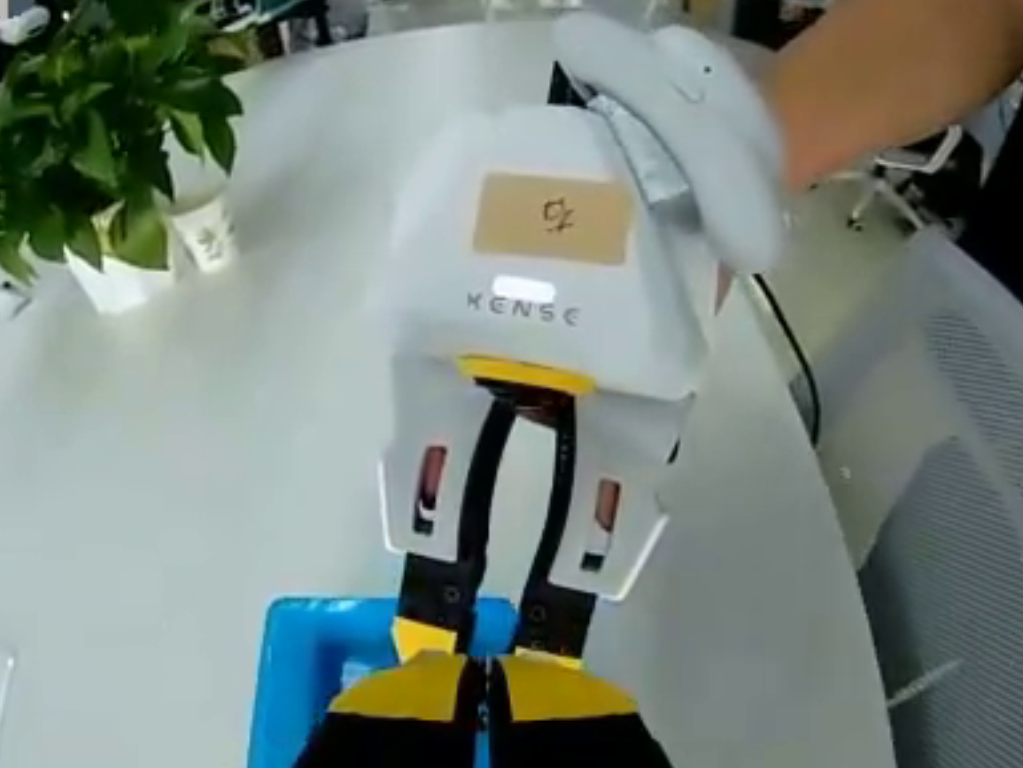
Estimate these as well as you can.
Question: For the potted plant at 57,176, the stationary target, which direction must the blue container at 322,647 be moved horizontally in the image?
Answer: left

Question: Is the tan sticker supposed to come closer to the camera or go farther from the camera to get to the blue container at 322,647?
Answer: farther

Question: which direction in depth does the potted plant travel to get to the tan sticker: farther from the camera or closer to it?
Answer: closer

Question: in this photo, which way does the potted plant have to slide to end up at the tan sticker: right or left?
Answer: right

